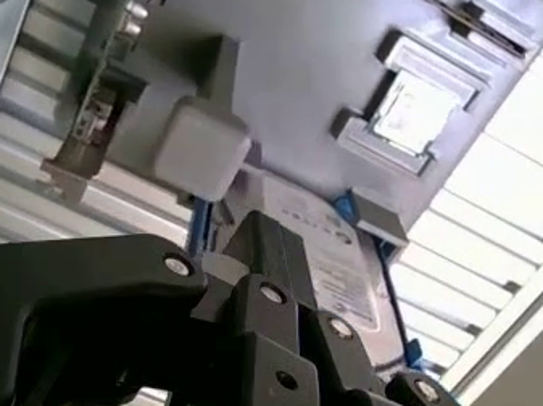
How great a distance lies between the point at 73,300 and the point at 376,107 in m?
0.290

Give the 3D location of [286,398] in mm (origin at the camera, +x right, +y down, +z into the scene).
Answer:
(2, 27, 85)

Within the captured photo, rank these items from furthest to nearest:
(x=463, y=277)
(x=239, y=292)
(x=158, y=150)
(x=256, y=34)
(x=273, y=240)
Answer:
(x=463, y=277) → (x=256, y=34) → (x=158, y=150) → (x=273, y=240) → (x=239, y=292)

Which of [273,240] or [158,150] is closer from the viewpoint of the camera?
[273,240]

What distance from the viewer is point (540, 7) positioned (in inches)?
13.31

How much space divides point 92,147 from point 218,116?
0.270 feet

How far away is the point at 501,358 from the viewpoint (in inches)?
17.54

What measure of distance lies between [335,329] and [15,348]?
6.7cm

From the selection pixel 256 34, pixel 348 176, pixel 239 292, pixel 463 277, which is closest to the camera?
pixel 239 292

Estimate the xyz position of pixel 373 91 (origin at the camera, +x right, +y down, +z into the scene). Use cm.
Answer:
(5.4, -5.9, 35.4)

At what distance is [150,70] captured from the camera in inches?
13.64

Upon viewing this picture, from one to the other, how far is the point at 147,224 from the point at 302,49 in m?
0.141

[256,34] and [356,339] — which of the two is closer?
[356,339]

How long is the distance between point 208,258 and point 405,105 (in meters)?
0.239

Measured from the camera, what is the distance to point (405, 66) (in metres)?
0.341

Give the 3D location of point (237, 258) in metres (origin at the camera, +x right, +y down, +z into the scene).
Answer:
(-0.008, 0.013, 0.145)

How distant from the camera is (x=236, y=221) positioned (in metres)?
0.298

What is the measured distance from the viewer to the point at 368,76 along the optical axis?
351 millimetres

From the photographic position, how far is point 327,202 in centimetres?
37.4

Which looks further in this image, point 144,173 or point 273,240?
point 144,173

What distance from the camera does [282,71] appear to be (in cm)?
34.9

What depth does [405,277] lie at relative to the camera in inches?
16.37
